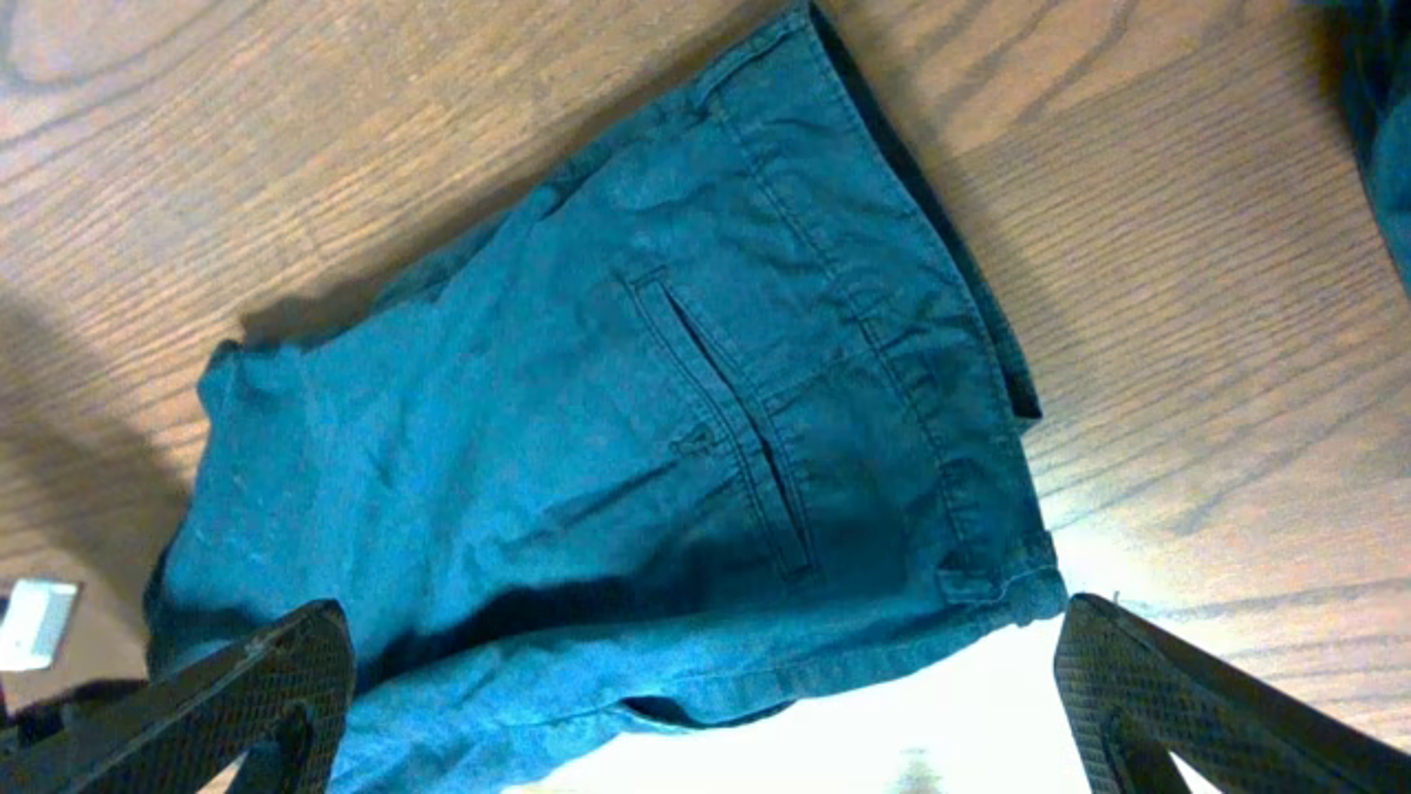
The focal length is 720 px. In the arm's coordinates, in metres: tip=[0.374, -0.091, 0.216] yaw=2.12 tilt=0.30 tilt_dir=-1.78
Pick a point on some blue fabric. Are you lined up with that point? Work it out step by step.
Blue fabric: at (640, 475)
Going straight down, the gripper lands at: (813, 364)
Offset right in the picture ~ -0.078 m
Offset up in the picture ~ -0.057 m
Picture right, in the arm's axes = (cos(yaw), sin(yaw)) = (cos(2.12), sin(2.12)) = (-0.522, 0.853)
Picture up, in the arm's axes = (-sin(yaw), cos(yaw)) = (-0.853, -0.522)
Move = offset right * picture right + offset up * picture up = -0.078 * (-0.522, 0.853) + (-0.057) * (-0.853, -0.522) = (0.089, -0.037) m
Goal = tip + move = (0.374, -0.091) + (0.089, -0.037) = (0.463, -0.128) m
Distance to move = sqrt(0.089**2 + (-0.037)**2) = 0.096 m
Lined up (within 0.02 m)? 0.096 >= 0.02, so no
